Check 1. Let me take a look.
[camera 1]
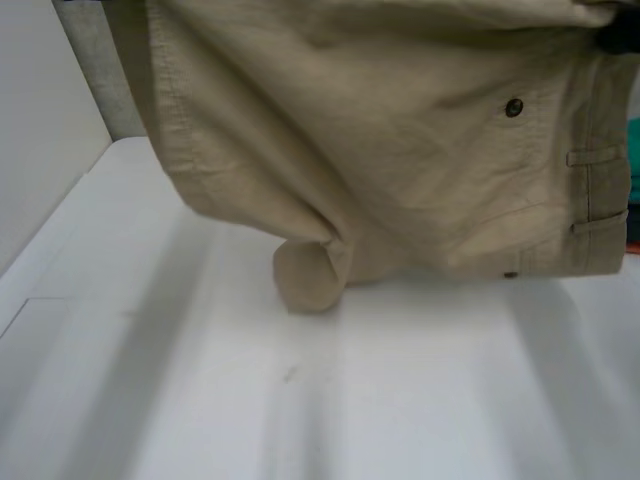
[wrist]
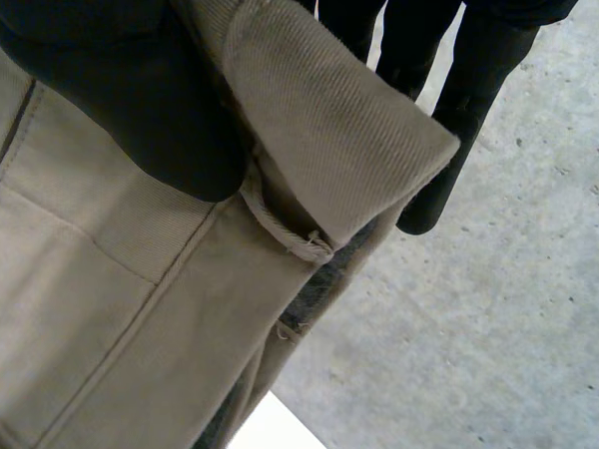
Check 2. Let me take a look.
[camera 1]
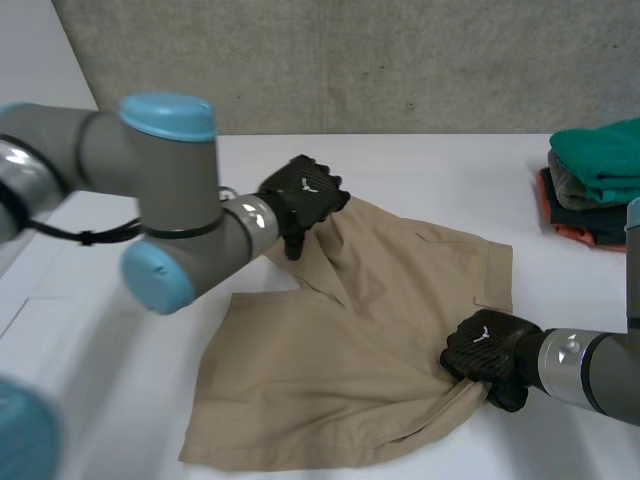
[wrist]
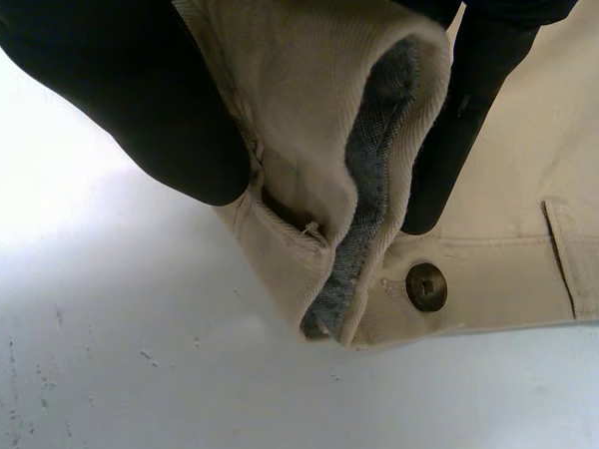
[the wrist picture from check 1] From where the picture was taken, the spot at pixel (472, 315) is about 63.2 cm away.
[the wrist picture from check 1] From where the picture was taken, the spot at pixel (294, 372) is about 72.2 cm away.
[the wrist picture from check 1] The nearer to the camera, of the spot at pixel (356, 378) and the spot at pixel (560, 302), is the spot at pixel (560, 302).
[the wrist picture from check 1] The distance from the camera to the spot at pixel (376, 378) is 68.1 cm.
